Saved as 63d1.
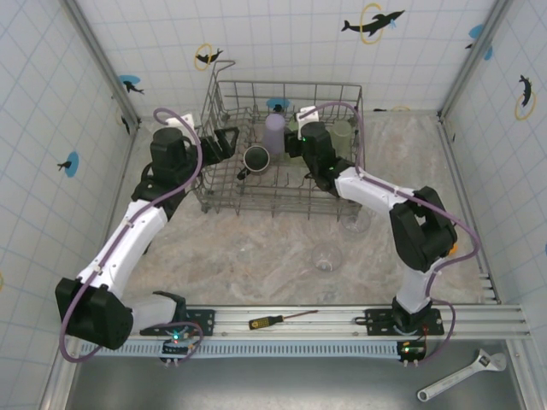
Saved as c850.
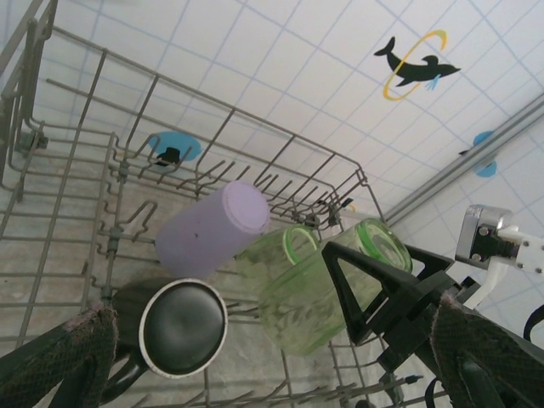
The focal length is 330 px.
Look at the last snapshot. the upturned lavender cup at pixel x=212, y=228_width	7.1 centimetres
